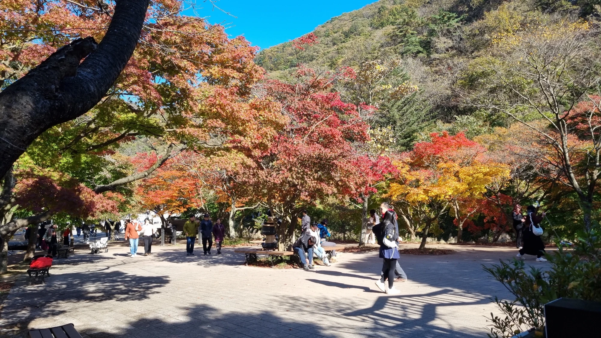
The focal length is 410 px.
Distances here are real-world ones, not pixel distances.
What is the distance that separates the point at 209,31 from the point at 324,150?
4486 millimetres

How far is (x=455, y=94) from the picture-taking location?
33250 millimetres

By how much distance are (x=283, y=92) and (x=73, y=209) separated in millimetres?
9474

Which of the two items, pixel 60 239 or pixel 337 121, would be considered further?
pixel 60 239

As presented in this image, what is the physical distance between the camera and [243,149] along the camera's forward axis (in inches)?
496

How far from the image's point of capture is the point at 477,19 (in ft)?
147

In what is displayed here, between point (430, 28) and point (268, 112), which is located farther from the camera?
point (430, 28)

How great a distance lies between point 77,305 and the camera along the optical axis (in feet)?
24.7

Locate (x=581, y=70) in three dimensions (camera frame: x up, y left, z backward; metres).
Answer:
(4.02, -11.43, -16.53)

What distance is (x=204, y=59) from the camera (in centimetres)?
1116

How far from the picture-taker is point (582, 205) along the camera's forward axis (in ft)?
16.3

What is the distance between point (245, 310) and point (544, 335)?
519 cm

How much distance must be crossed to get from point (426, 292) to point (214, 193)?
22331 mm

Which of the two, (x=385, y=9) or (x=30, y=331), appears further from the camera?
(x=385, y=9)

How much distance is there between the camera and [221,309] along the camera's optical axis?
698 cm

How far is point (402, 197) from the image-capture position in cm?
1770

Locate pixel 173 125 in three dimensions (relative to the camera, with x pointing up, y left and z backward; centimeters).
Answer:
(114, 337, -1075)

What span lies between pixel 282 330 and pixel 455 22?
1882 inches

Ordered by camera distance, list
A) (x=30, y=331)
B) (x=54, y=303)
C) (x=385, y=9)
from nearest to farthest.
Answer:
1. (x=30, y=331)
2. (x=54, y=303)
3. (x=385, y=9)

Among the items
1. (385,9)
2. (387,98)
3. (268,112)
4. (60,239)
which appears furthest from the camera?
(385,9)

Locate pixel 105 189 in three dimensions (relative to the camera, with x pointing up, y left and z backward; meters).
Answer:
(-0.55, 5.25, -10.95)

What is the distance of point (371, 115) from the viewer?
1966 cm

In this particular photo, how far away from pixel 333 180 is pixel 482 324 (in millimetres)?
6770
